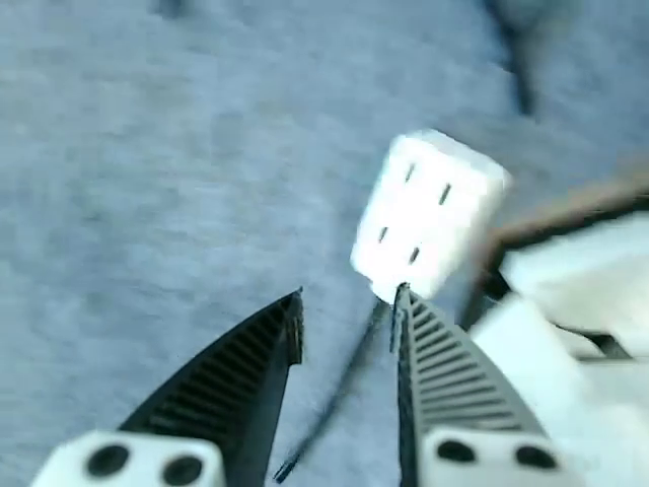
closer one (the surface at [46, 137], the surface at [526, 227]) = the surface at [46, 137]
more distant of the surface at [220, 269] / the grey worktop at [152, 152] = the surface at [220, 269]
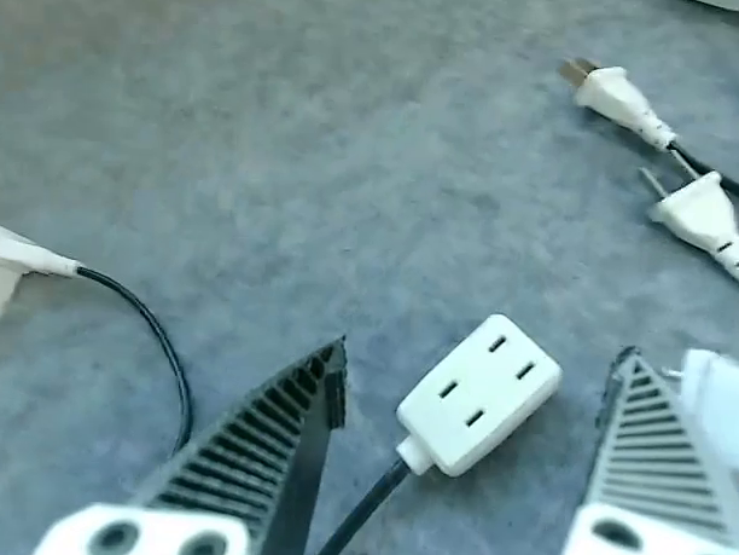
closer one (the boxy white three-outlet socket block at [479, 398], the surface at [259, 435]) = the surface at [259, 435]
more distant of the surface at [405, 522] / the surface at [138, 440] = the surface at [138, 440]
